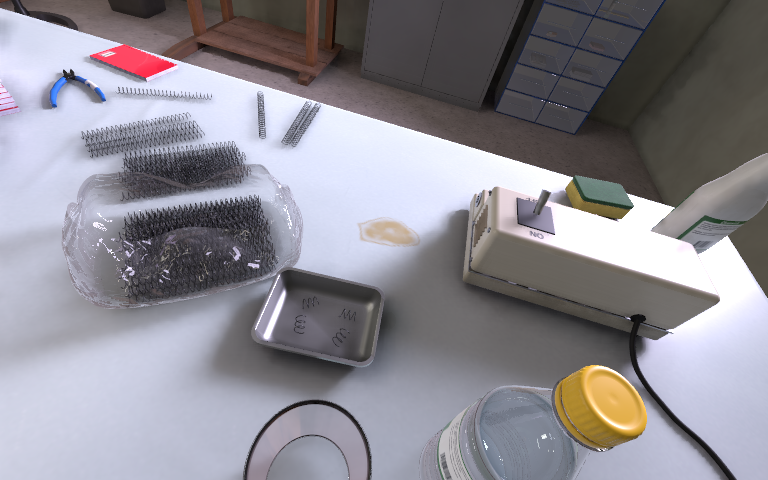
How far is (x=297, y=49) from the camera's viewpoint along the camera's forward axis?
8.032ft

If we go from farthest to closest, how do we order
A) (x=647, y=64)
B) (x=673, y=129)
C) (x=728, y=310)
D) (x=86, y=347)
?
(x=647, y=64)
(x=673, y=129)
(x=728, y=310)
(x=86, y=347)

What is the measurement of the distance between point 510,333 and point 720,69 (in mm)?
2674

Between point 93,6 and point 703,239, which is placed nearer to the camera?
point 703,239

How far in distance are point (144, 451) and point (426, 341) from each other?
0.27 m

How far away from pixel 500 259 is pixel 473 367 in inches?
4.95

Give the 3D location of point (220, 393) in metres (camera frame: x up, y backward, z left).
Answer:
(-0.142, -0.317, 0.151)

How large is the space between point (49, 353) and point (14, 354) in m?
0.03

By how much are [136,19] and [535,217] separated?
326.6cm

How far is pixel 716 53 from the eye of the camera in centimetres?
208.2

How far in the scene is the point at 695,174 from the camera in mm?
1965

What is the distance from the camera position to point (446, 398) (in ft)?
1.15

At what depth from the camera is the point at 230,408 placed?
31.0cm

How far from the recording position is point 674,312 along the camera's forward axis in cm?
39.5

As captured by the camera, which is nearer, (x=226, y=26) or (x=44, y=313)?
(x=44, y=313)

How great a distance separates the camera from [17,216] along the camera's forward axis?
15.70 inches

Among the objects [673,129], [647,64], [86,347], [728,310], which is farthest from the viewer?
[647,64]

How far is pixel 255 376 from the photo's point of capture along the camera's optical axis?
1.088 ft

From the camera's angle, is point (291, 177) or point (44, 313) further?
point (291, 177)

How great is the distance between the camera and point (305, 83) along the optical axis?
89.26 inches

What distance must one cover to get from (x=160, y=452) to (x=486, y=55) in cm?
251.5

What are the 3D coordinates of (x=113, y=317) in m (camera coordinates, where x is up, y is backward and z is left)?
(-0.078, -0.344, 0.272)

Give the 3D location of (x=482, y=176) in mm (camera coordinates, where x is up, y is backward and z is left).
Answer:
(116, -623, -179)
